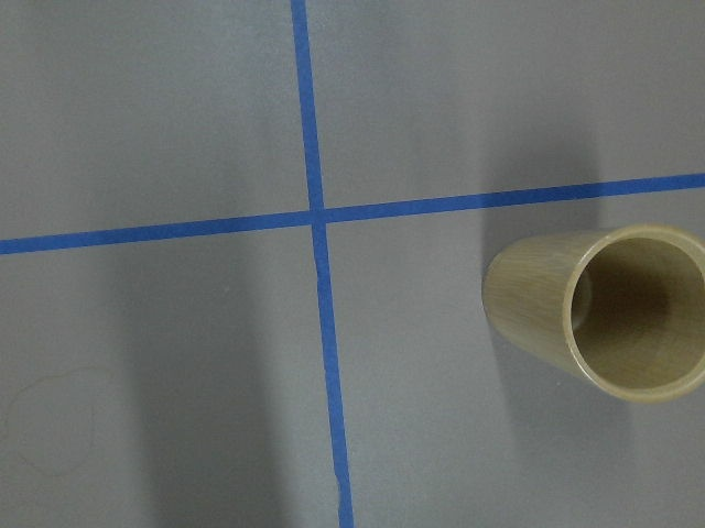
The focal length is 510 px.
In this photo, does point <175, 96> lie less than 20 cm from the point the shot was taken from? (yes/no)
no
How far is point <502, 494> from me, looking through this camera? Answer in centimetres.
roughly 35.8 cm
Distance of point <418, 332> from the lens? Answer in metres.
roughly 0.355 m
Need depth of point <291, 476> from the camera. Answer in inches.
roughly 14.0 in
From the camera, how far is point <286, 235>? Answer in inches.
roughly 13.9 in
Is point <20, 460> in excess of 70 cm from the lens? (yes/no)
no
